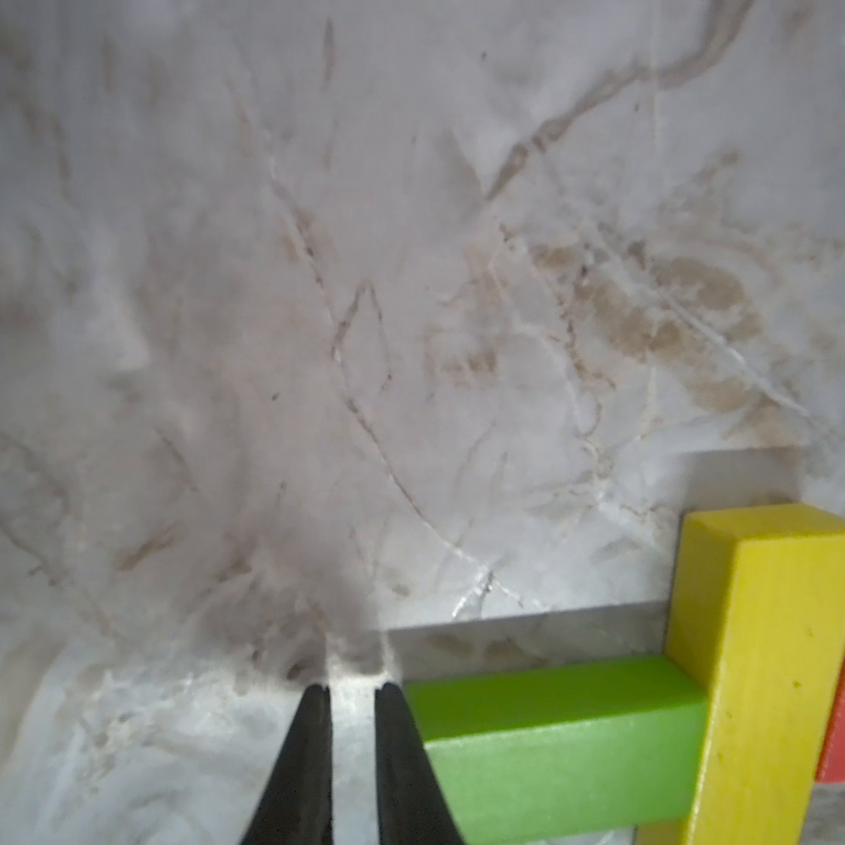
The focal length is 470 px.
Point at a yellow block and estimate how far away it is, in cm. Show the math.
Pixel: (770, 573)
Edge pixels: (682, 668), (834, 692)
Size in pixels = √((834 - 682)² + (692 - 668)²) = 154 px
Real size ≈ 3.0 cm
Depth = focal length × real size / size in pixels = 470 × 3.0 / 154 = 9.2 cm
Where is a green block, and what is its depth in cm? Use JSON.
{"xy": [563, 752], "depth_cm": 9.3}
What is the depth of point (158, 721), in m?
0.10
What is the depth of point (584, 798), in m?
0.10
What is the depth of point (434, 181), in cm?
8.0
